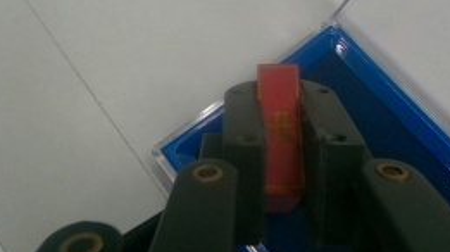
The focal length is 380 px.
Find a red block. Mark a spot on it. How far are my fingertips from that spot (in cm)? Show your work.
Where the fingertips would meet: at (272, 114), depth ≈ 11.2 cm
Red block: at (280, 88), depth ≈ 10.3 cm
Ahead = object depth − fingertip depth = 10.3 − 11.2 = -0.9 cm
Right of the fingertips ≈ 0.1 cm
Down from the fingertips ≈ -0.8 cm
Total distance = √(ahead² + right² + down²) = √((-0.9)² + 0.1² + (-0.8)²) = 1.2 cm
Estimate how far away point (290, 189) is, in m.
0.088
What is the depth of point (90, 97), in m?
0.145
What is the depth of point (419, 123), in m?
0.133
